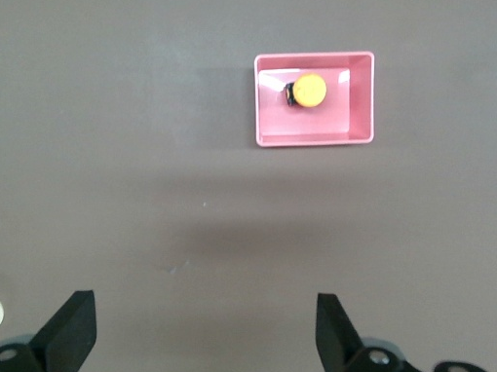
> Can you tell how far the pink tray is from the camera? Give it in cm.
I'd say 52.4 cm.
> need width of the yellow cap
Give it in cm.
It's about 3.9 cm across.
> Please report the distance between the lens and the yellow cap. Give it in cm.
I'd estimate 43.9 cm.
